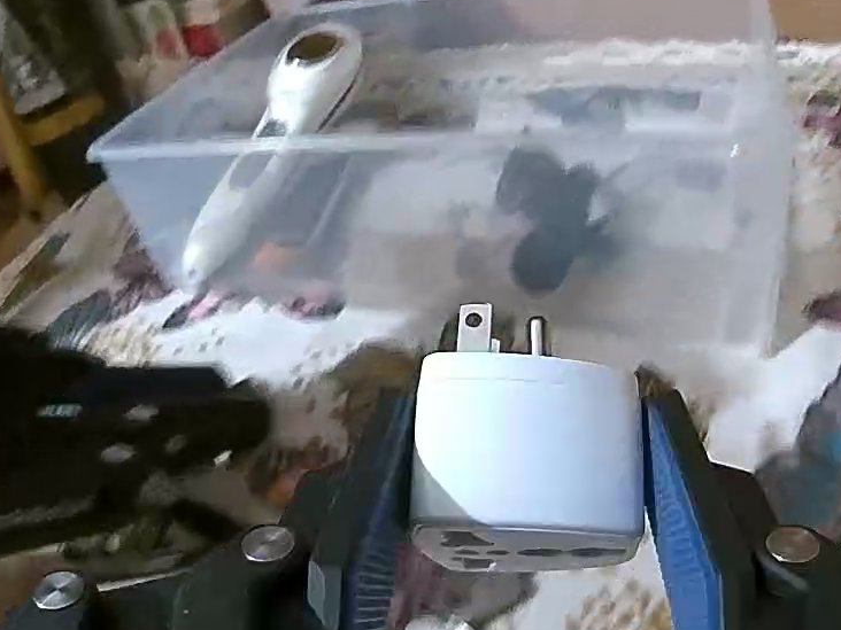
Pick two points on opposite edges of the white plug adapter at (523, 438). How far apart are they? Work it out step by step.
True size ≈ 3.5 cm
Edge pixels: (415, 438), (641, 438)
Size in the image = 641 - 415 = 226 px
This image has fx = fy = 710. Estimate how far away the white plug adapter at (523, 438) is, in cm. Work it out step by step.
Depth = focal length · true size / size in the image = 710 · 3.5 / 226 = 11.0 cm
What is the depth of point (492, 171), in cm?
20.0
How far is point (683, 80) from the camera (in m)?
0.367
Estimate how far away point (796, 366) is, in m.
0.203
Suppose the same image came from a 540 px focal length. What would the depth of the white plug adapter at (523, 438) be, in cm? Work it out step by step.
Depth = focal length · true size / size in the image = 540 · 3.5 / 226 = 8.4 cm
